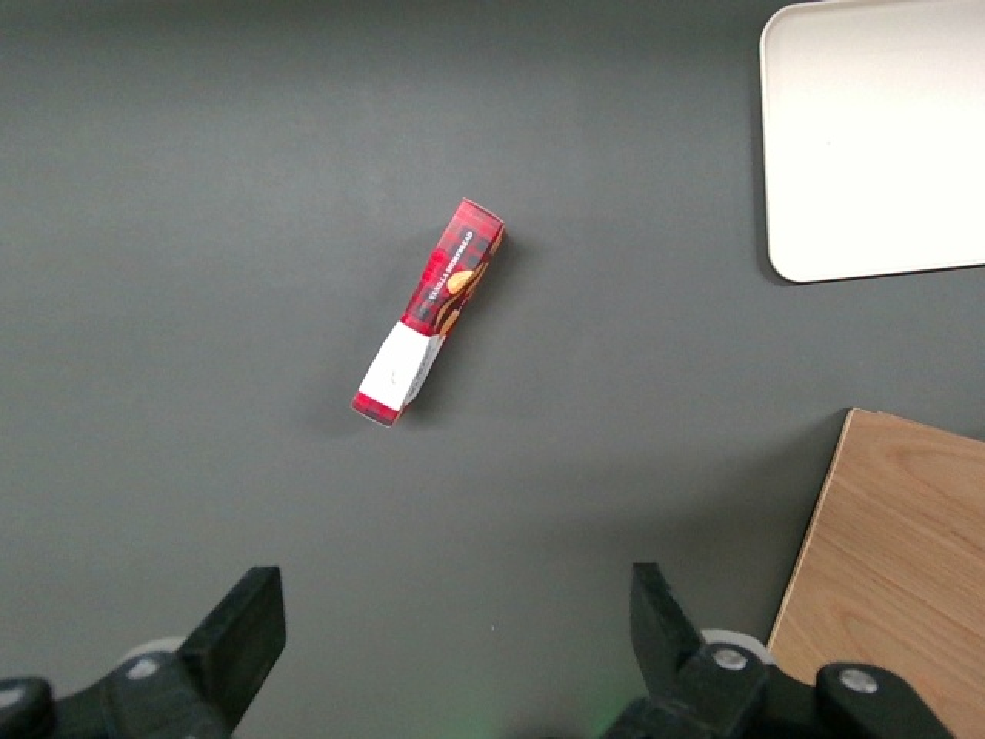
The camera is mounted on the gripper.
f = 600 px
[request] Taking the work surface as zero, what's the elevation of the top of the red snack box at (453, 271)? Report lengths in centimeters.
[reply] 10.0 centimeters.
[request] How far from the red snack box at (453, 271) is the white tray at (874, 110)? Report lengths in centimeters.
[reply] 45.7 centimeters.
